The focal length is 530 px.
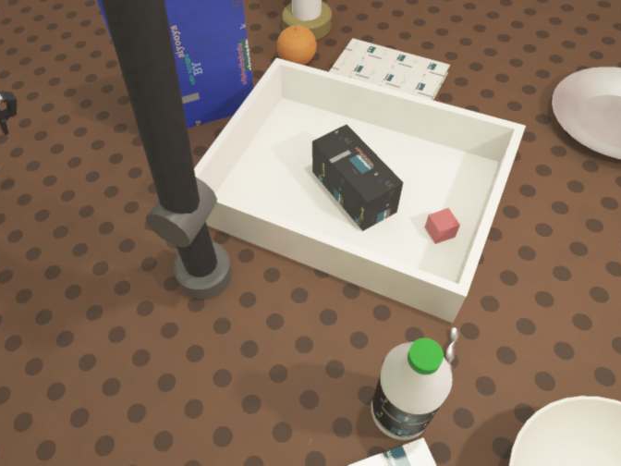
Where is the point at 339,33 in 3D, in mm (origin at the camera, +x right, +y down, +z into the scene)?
(56, -384, 1034)

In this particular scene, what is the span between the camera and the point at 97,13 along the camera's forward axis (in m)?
1.09

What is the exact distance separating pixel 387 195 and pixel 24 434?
21.68 inches

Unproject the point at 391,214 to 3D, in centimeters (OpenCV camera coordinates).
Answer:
(11.7, -2.8, 78.6)

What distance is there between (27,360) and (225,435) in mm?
285

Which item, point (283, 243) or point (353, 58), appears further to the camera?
point (353, 58)

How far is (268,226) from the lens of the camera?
0.71m

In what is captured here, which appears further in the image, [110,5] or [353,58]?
[353,58]

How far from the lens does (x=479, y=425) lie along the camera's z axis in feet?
2.06

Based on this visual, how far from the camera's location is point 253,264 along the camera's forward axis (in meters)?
0.75

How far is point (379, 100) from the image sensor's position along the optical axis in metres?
0.85

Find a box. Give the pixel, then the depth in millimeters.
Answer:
(356, 177), 740 millimeters

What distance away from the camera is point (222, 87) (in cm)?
85.9

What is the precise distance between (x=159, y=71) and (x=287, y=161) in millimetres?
448

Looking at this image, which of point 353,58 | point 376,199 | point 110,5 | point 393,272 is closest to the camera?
point 110,5

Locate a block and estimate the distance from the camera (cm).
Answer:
[442, 226], 74.2 cm

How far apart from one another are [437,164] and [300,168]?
21.2 cm

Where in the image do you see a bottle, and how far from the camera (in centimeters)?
[410,388], 50.6 centimeters

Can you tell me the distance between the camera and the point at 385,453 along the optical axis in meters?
0.60

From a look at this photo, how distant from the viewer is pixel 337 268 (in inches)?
28.30
